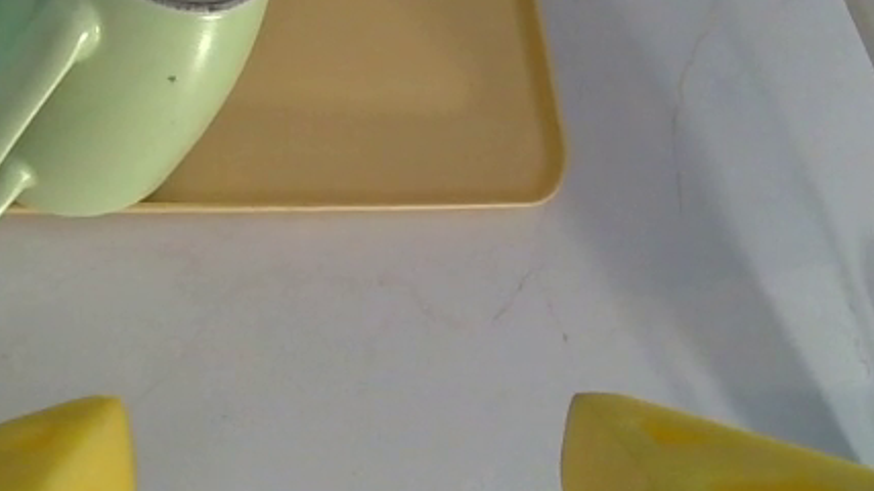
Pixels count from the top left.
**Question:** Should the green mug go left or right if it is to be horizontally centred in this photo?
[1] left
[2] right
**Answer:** 2

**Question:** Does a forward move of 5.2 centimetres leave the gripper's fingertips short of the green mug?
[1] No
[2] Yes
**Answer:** 2

